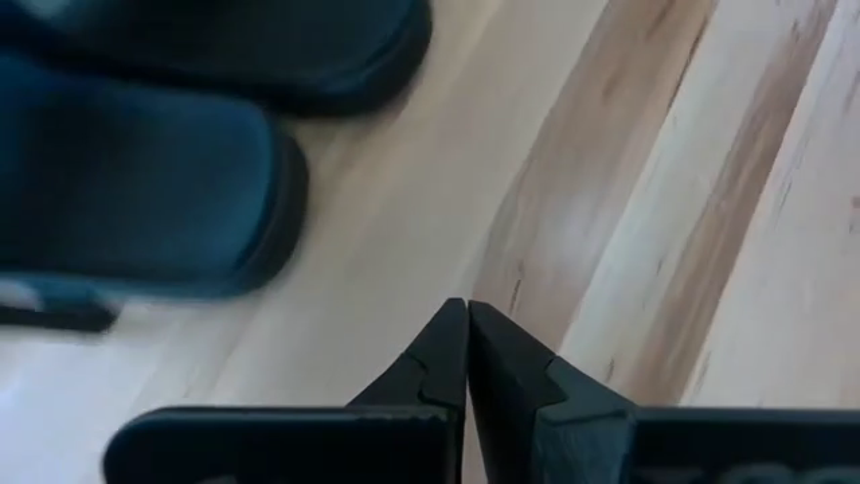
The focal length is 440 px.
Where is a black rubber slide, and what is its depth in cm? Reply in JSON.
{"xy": [320, 55], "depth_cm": 17.3}
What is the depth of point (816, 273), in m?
0.161
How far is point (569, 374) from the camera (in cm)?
6.8
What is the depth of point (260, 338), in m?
0.172
